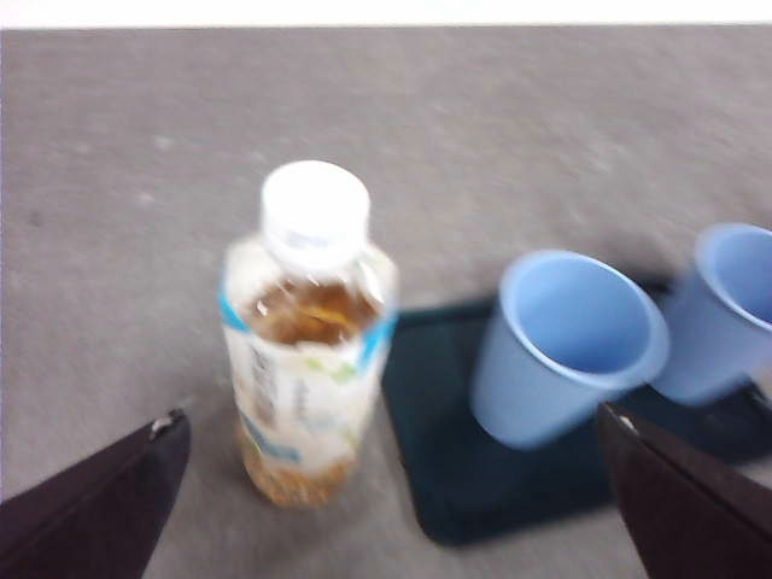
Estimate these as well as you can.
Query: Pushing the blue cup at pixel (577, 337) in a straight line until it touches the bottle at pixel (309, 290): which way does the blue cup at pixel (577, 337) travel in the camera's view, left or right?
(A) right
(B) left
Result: (B) left
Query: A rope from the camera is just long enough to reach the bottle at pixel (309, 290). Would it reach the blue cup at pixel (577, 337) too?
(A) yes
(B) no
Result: (B) no
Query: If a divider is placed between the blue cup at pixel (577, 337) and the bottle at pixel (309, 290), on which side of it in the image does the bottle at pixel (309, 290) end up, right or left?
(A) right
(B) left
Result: (B) left
